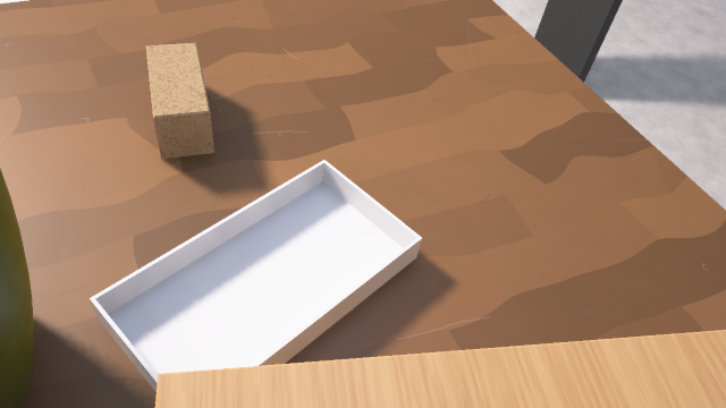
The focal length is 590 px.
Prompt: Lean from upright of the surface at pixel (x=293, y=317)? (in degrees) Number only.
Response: 90

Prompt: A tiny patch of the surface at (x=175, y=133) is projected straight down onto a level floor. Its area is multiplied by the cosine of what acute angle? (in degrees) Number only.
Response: 90

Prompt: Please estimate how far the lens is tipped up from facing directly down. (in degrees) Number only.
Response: 42

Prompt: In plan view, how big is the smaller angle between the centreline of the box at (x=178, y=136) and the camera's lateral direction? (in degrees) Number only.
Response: 73

